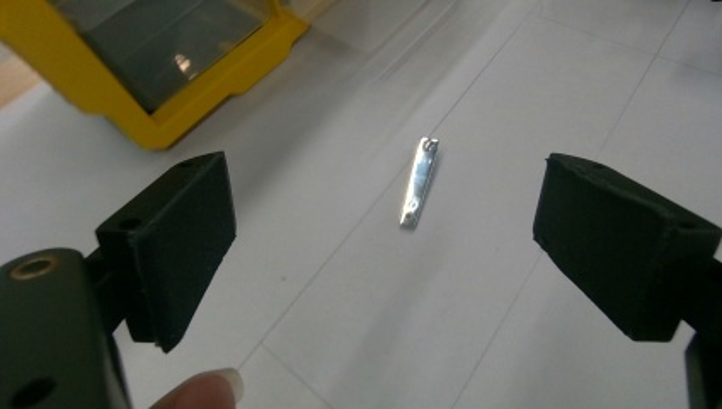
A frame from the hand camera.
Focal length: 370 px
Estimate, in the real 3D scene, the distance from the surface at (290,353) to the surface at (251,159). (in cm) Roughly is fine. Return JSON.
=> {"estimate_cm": 13}
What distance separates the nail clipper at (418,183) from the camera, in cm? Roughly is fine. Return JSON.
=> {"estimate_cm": 22}
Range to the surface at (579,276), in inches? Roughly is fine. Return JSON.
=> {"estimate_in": 3}
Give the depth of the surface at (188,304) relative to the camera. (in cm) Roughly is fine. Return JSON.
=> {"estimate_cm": 8}
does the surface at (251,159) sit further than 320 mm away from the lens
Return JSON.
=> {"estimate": false}
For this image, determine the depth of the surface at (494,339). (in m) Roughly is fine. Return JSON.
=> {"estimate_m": 0.18}
